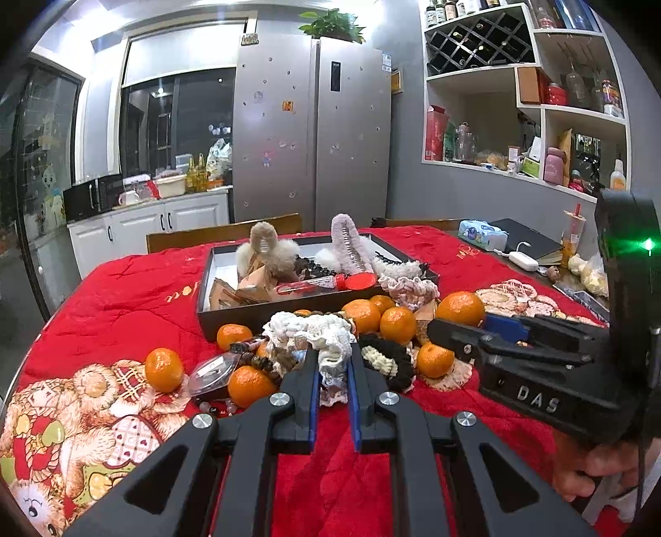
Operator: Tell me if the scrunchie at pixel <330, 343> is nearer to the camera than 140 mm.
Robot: yep
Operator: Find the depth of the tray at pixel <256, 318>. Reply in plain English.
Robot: About 256 mm.
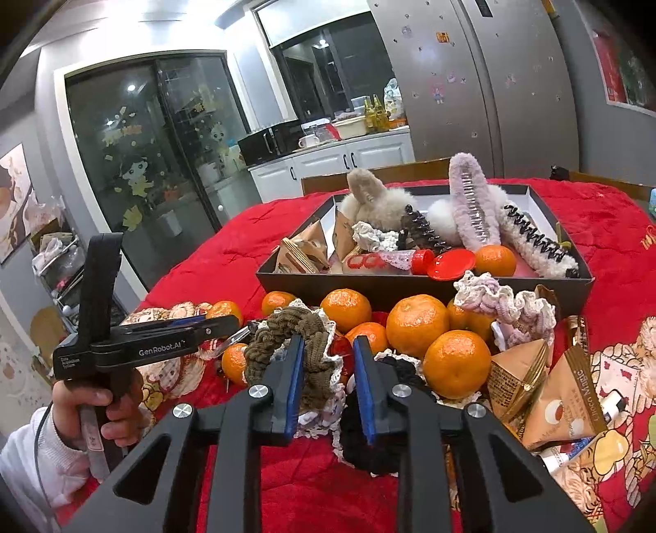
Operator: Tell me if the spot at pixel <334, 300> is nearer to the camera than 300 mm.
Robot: yep
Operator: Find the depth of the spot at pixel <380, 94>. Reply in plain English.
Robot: About 1400 mm.
